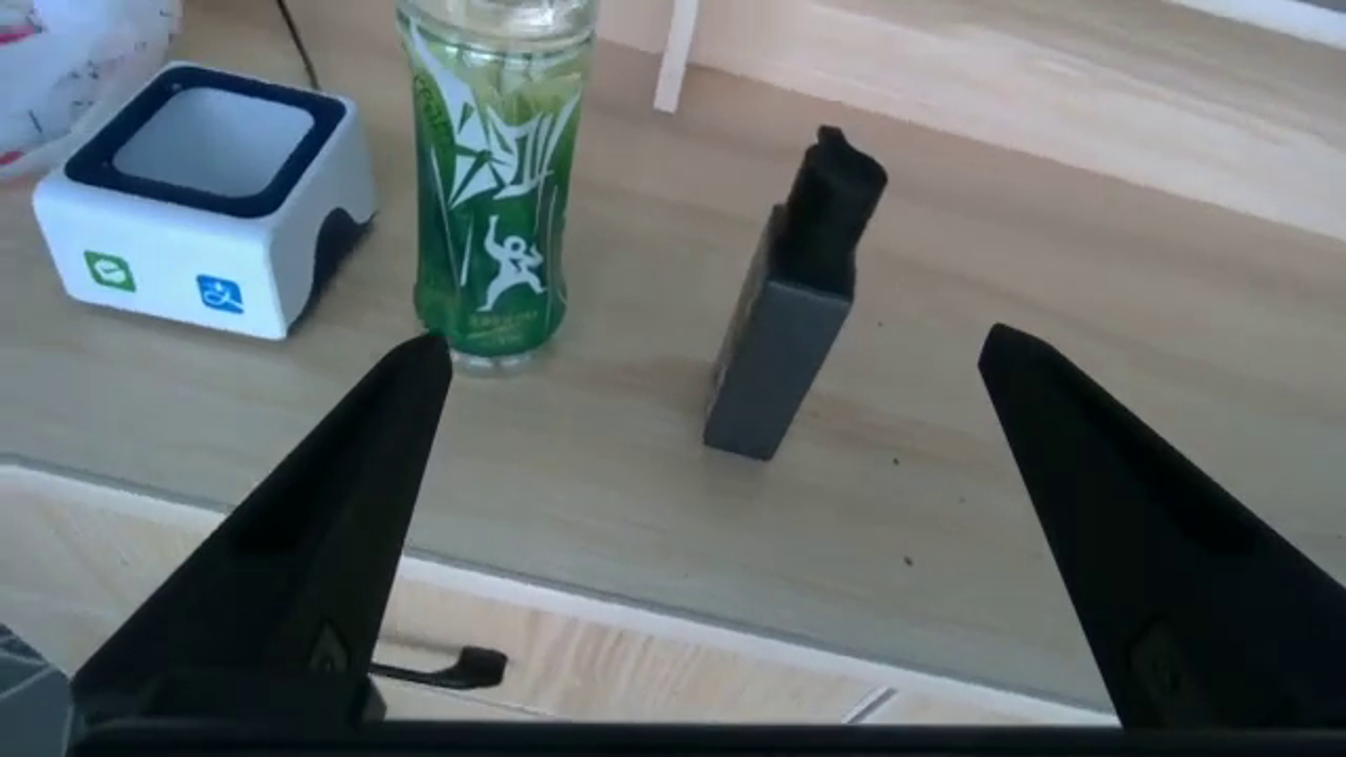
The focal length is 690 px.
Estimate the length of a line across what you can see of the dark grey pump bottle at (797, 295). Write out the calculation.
Actual size ~ 14.5 cm
Edge pixels: (742, 455), (850, 143)
Size in pixels = sqrt((850 - 742)**2 + (455 - 143)**2) = 330 px
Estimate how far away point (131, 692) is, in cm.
6.0
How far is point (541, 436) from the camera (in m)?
0.315
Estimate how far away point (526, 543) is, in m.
0.280
